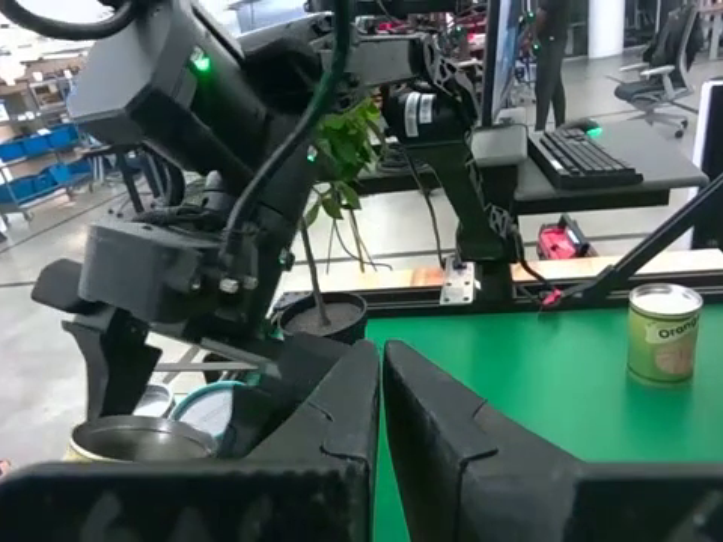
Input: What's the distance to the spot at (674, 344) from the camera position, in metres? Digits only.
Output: 0.548
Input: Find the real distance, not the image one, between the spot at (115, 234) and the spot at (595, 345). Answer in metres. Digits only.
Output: 0.647
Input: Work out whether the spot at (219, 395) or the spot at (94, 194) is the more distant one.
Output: spot at (94, 194)
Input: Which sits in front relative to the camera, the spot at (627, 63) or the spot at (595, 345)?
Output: spot at (595, 345)
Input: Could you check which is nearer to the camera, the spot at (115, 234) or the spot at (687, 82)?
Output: spot at (115, 234)
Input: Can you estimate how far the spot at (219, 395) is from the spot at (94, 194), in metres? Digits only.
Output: 6.571
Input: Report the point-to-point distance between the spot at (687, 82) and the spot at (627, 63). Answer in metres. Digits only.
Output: 0.589
